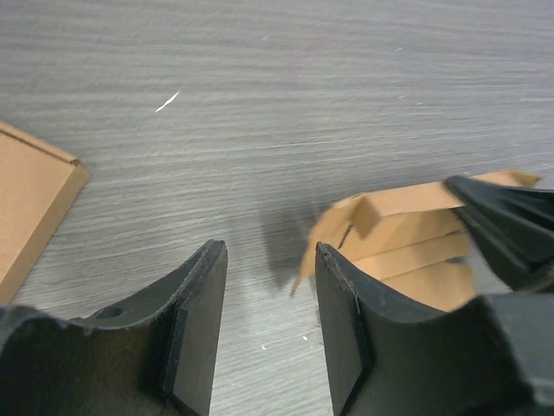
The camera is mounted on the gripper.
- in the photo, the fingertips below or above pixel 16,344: above
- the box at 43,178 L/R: left
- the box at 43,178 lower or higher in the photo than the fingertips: higher
